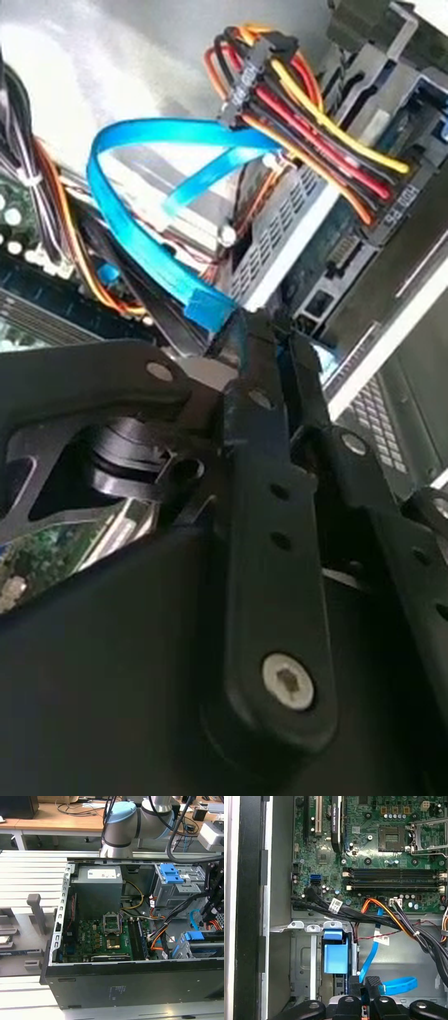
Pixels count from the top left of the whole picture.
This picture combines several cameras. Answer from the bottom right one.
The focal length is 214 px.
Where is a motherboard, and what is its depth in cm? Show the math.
Location: (382, 837)
Edges: (294, 842), (442, 842)
Size in the image = 442 - 294 = 148 px
Physical size: about 23.8 cm
Distance from the camera = focal length * physical size / size in the image = 214 * 23.8 / 148 = 34.4 cm
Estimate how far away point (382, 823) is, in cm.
34.2
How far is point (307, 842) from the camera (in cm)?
34.1
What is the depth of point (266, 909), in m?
0.19
